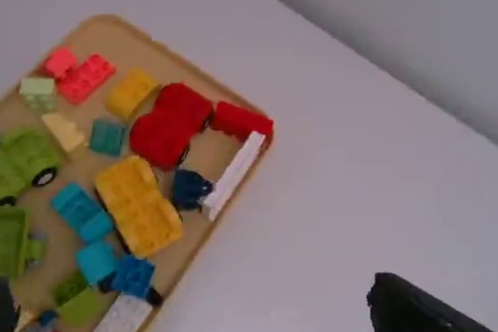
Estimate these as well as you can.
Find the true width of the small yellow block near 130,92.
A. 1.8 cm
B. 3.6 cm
B. 3.6 cm

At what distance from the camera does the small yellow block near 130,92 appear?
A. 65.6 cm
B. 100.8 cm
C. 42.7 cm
C. 42.7 cm

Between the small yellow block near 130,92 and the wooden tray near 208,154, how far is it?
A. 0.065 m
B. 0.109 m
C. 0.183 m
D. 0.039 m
B. 0.109 m

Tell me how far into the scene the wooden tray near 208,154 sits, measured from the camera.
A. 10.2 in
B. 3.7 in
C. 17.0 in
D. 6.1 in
C. 17.0 in

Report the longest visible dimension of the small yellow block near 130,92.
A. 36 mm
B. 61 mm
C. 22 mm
B. 61 mm

